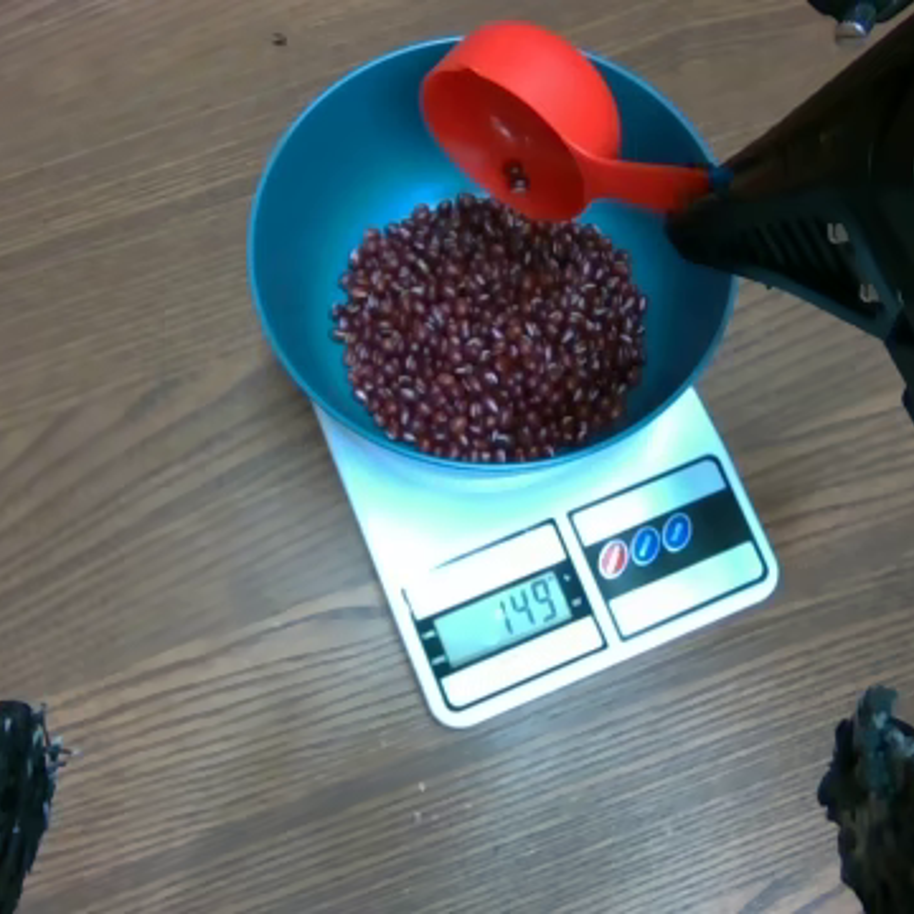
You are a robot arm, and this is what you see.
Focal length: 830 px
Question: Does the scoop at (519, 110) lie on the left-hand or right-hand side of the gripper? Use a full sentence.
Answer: The lateral correction needed for the scoop at (519, 110) is to the right.

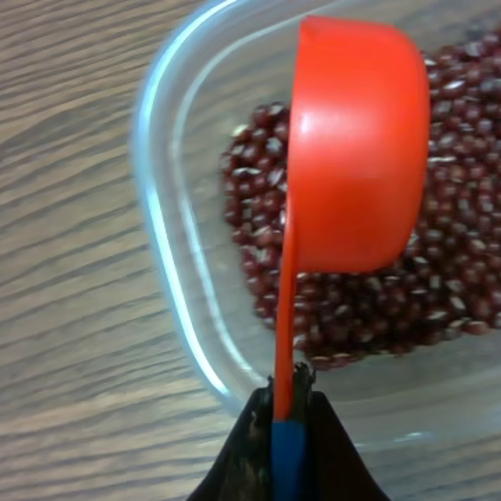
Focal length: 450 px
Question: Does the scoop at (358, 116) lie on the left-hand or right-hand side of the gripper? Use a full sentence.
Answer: The lateral correction needed for the scoop at (358, 116) is to the right.

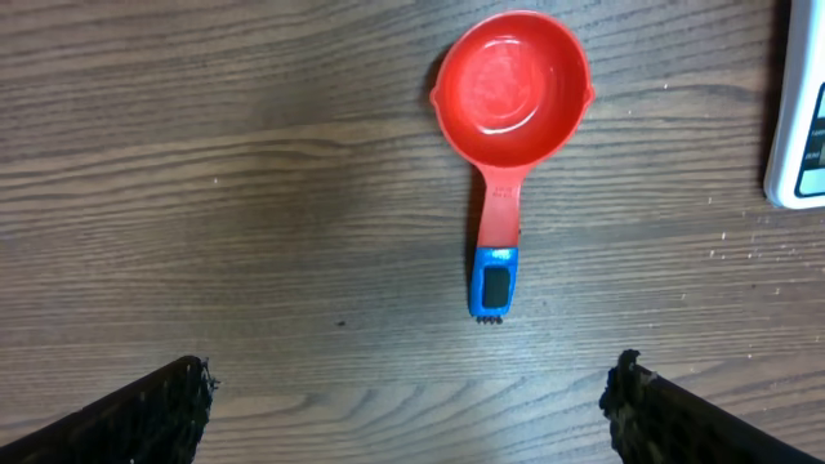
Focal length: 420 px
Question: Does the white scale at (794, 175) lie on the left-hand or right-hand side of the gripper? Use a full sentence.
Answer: The lateral correction needed for the white scale at (794, 175) is to the right.

